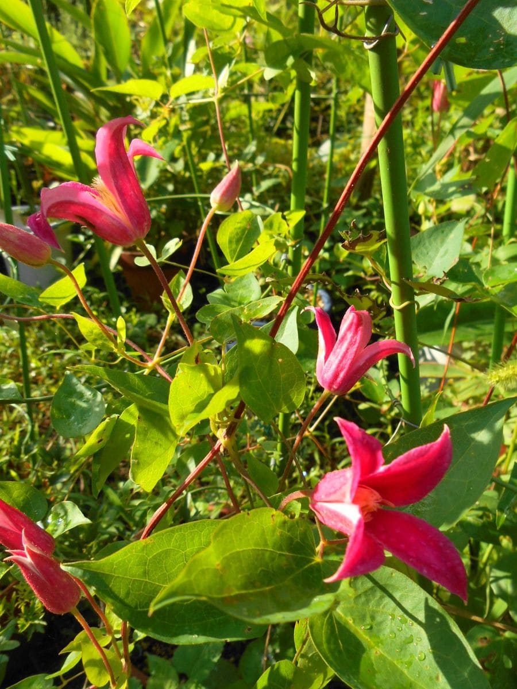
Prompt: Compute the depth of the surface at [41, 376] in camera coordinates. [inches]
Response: 26.3

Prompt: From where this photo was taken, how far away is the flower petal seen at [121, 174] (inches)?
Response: 11.2

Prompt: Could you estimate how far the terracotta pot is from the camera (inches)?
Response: 32.7

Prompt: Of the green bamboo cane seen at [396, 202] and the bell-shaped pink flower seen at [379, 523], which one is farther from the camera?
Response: green bamboo cane

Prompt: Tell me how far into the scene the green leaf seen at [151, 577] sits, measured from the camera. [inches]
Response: 10.0

